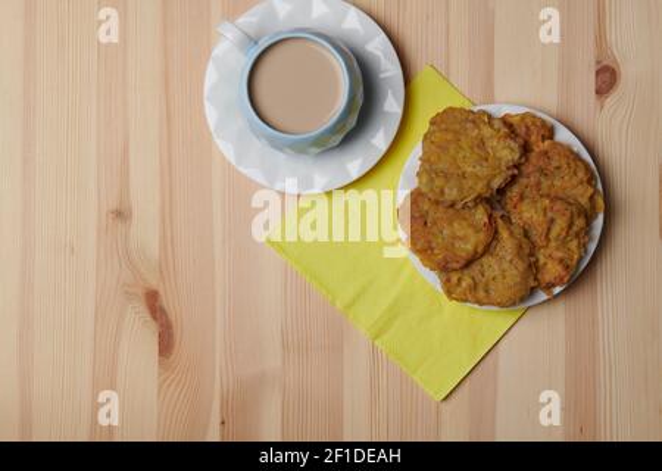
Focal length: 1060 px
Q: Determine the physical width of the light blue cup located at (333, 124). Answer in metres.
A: I'd say 0.083m.
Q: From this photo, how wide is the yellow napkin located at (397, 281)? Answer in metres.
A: 0.146m
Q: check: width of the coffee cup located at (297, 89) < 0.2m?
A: yes
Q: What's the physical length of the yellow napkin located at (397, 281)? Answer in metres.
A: close to 0.226m
